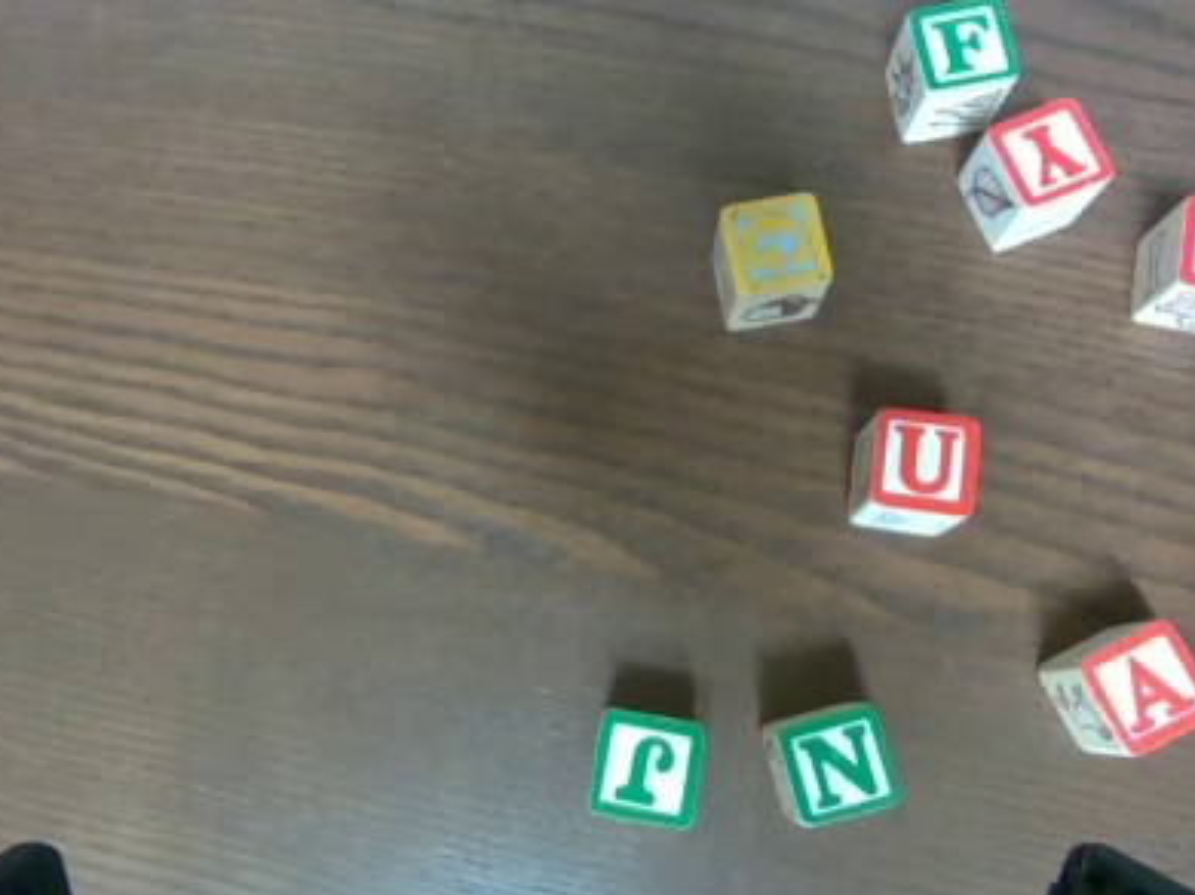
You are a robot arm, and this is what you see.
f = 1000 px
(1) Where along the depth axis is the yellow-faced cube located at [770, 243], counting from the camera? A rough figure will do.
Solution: Close to 31 cm.
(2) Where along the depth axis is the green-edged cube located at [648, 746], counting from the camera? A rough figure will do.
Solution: Close to 29 cm.
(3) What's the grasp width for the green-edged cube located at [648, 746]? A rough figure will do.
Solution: I'd say 3 cm.
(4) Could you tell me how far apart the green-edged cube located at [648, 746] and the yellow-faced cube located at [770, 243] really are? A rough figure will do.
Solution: They're about 16 cm apart.
